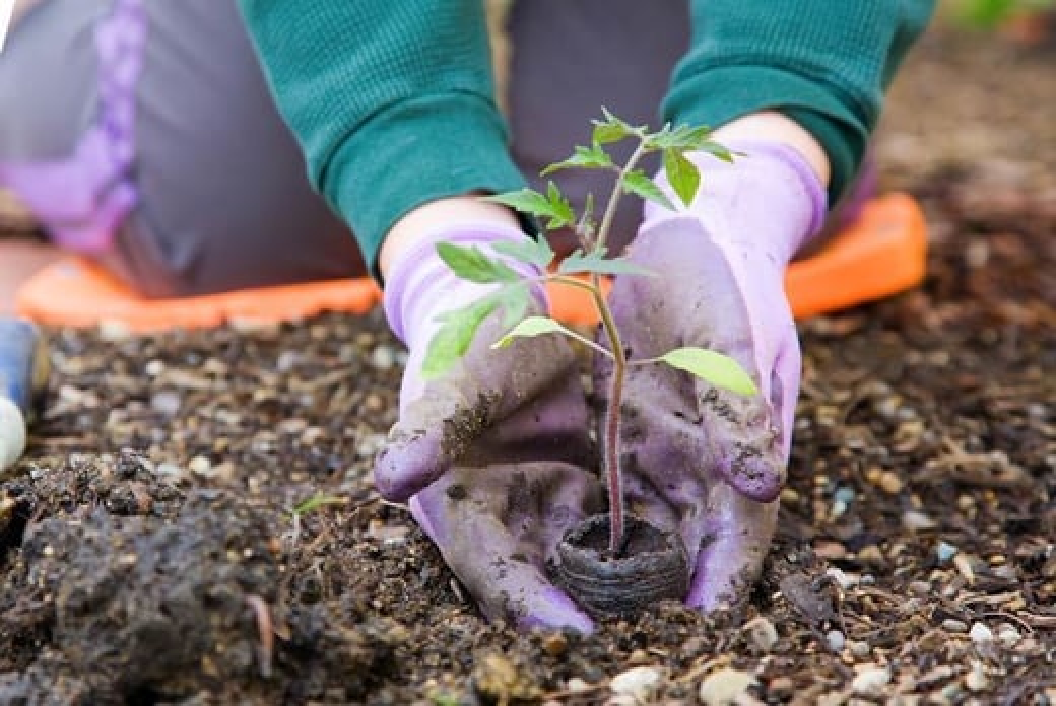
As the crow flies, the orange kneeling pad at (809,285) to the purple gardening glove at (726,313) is 38.0 cm.
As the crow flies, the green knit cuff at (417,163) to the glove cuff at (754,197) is 14.6 cm.
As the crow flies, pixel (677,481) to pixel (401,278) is 14.5 cm.
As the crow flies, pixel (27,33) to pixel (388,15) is 40.2 cm.
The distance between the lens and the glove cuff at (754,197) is 99.6 cm.
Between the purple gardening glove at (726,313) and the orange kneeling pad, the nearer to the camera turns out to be the purple gardening glove.
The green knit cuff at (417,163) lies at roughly 102.2 cm from the camera.
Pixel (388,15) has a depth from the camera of 105.5 cm.
